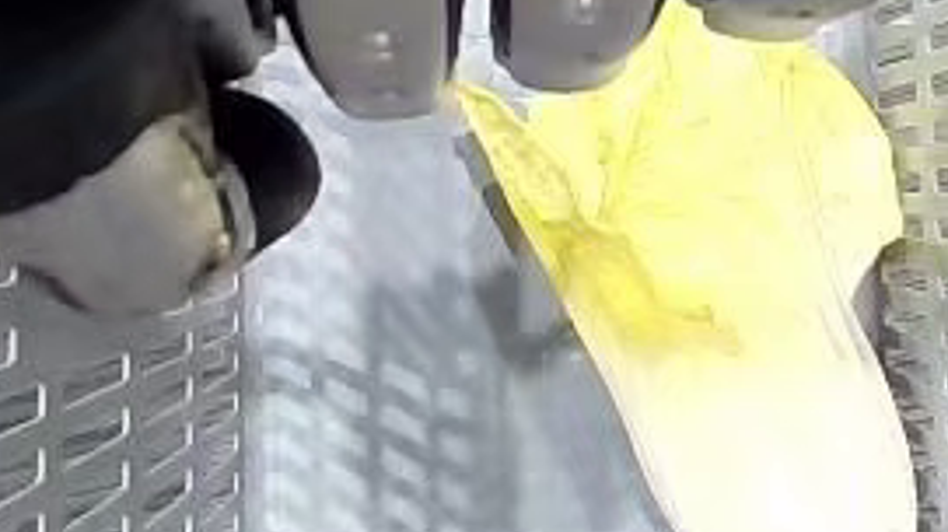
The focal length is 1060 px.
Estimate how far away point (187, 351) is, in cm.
30.9
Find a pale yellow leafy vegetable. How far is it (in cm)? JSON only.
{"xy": [708, 204], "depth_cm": 30.4}
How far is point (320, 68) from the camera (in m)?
0.098
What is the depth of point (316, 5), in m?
0.090
